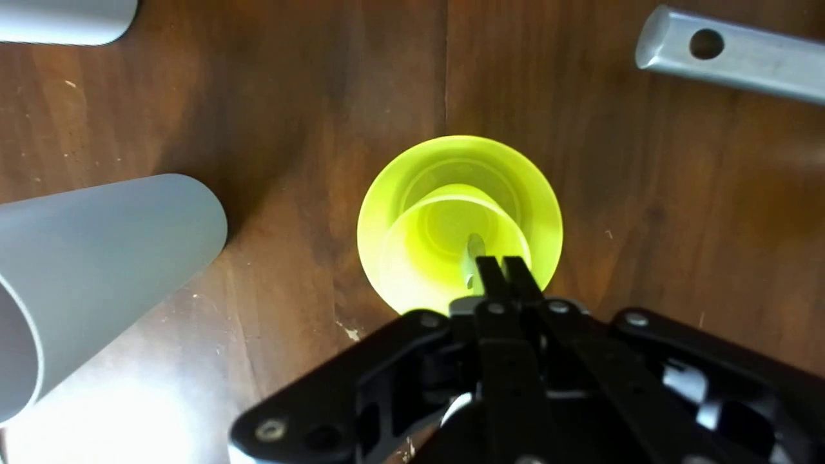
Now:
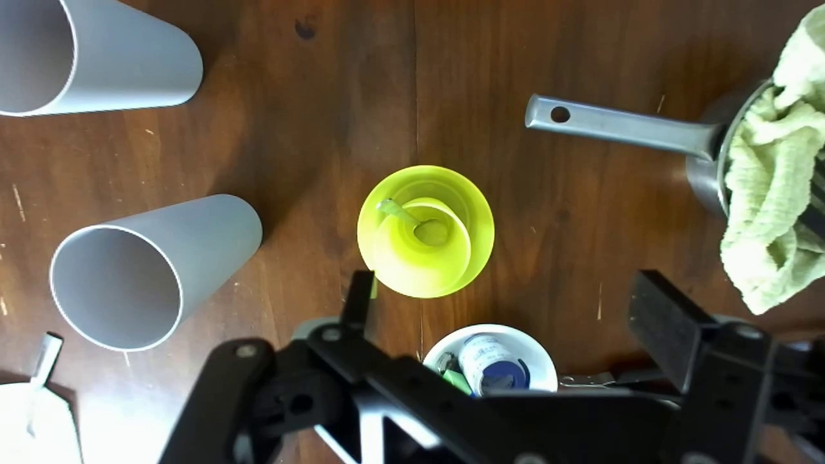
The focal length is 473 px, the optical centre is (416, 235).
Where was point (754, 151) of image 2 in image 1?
out of view
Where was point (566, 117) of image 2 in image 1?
[716, 50]
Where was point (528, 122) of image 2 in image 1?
[644, 61]
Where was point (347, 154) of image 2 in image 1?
[345, 119]
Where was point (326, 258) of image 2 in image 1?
[315, 264]
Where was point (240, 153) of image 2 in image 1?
[194, 116]
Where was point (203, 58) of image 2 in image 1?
out of view
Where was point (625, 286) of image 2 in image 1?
[739, 318]
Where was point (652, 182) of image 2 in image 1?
[797, 169]
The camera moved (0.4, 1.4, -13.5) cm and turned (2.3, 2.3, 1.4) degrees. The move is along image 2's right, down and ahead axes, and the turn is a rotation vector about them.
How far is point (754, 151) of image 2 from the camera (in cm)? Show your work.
Match in image 1: out of view, so can't triangulate
Depth ≈ 34.6 cm
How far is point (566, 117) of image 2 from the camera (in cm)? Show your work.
Match in image 1: (716, 50)
Lens distortion: small
With the camera's turn undone = (716, 50) rotated by (-2.3, -2.3, -1.4) degrees = (682, 69)
Parallax in x = 682 - 566 = 116 px
Pixels from centre = 682 - 416 = 266 px
Depth = (focal length · move right - pixels from centre · move ahead) / parallax = (473 · 0.4 - 266 · (-13.5)) / 116 = (189.2 - (-3591)) / 116 = 3780.2 / 116 = 32.6 cm
